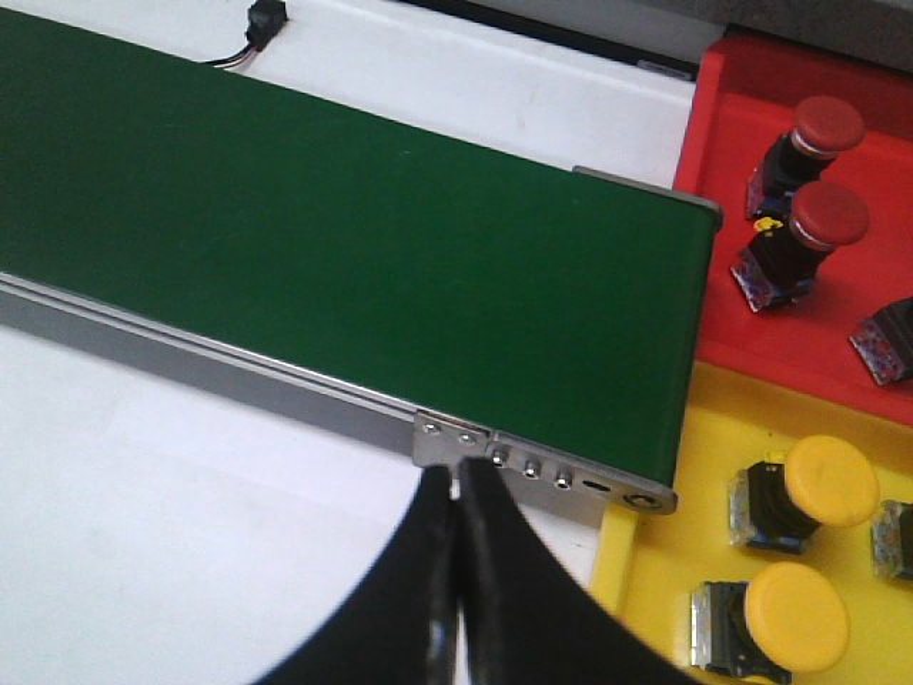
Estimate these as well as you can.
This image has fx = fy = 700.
- Moving straight at a fixed speed, which of the yellow button located at (796,620) or the red button located at (829,122) would take the camera more seconds to touch?
- the red button
- Suppose the lens faces north horizontally: is the yellow tray located at (654,560) more to the west or east of the image centre?
- east
- Which wording, farther from or closer to, turns 'the red button located at (829,122) is ___ the lens than the yellow button located at (796,620)' into an incorrect statement?
- closer to
